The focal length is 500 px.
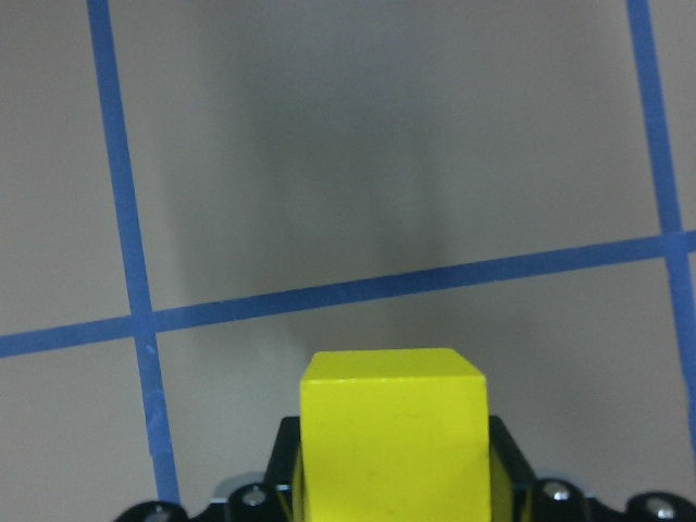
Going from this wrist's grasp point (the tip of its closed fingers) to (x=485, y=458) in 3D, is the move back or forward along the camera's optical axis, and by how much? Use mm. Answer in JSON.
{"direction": "back", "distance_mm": 29}

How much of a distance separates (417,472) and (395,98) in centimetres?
16.2

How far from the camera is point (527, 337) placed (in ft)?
0.74

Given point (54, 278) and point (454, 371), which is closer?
point (454, 371)

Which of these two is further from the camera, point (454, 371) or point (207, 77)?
point (207, 77)

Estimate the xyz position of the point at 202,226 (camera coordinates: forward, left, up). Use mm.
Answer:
(229, 67, 16)

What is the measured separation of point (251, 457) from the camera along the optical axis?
227mm

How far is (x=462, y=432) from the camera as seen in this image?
0.428 feet

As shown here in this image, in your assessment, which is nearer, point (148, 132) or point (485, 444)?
point (485, 444)

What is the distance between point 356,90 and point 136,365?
6.28 inches

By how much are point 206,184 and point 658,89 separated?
0.683 feet

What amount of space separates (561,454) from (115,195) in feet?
0.76

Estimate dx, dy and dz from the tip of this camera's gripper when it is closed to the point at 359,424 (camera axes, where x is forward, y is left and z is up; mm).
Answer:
(-29, 10, 15)

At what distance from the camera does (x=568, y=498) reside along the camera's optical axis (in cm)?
10.6

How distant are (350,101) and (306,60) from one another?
1.09 inches

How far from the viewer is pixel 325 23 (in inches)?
9.03

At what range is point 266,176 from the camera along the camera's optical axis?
0.23 meters

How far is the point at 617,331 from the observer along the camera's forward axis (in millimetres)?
224

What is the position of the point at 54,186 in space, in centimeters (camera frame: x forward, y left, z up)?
(23.0, 13.5, 3.5)

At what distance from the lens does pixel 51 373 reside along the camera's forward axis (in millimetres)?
229

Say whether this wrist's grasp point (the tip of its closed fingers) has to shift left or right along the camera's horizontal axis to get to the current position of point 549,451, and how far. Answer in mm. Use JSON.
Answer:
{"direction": "right", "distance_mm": 76}

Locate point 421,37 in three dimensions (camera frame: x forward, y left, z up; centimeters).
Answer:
(22.8, -3.2, 10.2)

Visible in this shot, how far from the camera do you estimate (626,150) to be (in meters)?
0.23

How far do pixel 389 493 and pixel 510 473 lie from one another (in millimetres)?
31

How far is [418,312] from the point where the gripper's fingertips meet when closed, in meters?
0.08
